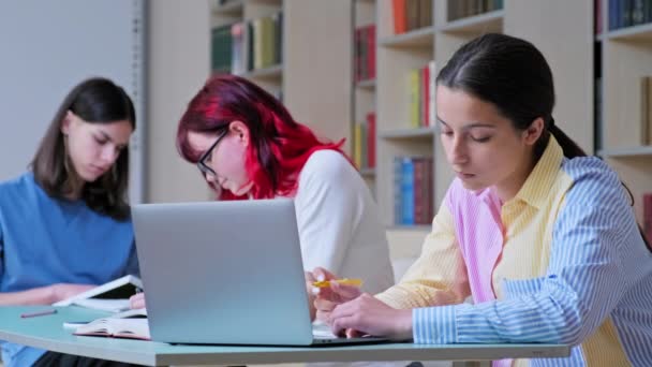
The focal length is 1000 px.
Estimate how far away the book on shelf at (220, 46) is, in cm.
509.4
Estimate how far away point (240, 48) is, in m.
5.004
